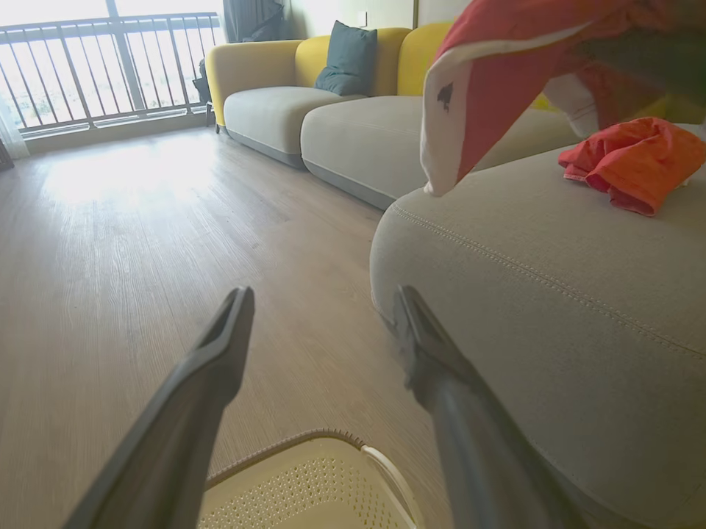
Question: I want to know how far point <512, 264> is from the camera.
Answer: about 0.46 meters

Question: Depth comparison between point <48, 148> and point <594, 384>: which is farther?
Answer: point <48, 148>

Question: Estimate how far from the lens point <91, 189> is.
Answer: about 1.76 meters

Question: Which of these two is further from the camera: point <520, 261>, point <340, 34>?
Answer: point <340, 34>

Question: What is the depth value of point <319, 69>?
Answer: about 2.12 meters

